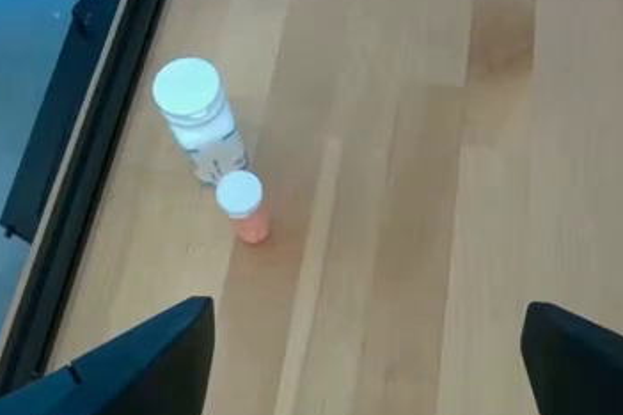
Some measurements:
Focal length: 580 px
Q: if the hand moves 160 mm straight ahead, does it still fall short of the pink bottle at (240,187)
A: yes
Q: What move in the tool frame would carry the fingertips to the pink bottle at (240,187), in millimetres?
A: 56 mm to the left, then 35 mm down, then 220 mm forward
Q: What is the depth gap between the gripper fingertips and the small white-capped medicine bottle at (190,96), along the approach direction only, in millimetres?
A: 236 mm
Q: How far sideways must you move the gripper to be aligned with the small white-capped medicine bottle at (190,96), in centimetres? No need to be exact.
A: 8 cm to the left
